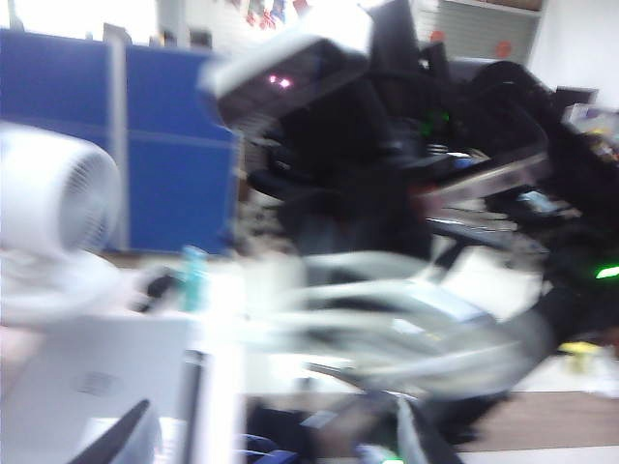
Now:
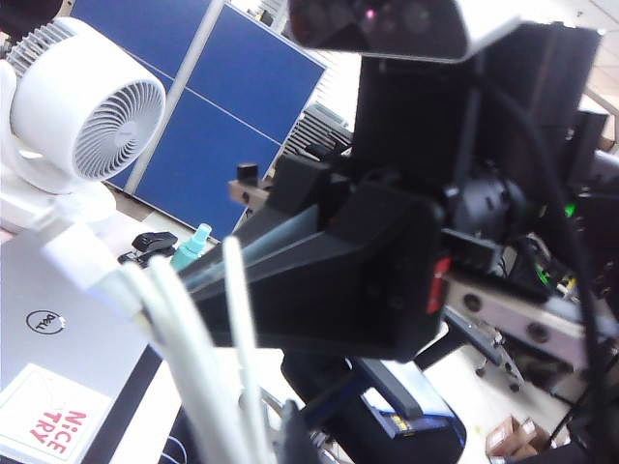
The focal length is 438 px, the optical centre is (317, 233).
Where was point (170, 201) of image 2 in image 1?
[159, 240]
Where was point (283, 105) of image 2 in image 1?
hidden
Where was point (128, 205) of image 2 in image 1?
[121, 258]
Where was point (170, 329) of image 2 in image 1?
moved
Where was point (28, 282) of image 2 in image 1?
[69, 359]
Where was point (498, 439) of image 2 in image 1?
hidden
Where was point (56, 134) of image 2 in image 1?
[32, 229]
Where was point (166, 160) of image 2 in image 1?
[138, 205]
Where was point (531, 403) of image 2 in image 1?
hidden
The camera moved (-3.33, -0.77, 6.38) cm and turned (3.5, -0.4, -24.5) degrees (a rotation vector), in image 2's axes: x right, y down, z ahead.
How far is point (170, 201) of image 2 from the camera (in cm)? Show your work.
Same point in image 1: (159, 240)
Lens distortion: small
Without the rotation = (159, 240) rotated by (-3.5, 0.4, 24.5) degrees = (168, 201)
Disparity in x = 168 - 170 = -2 px, too small to triangulate
Estimated depth ~ 264.6 cm
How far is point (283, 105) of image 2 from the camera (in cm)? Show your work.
Same point in image 1: hidden, so can't triangulate
Estimated depth ~ 243.4 cm
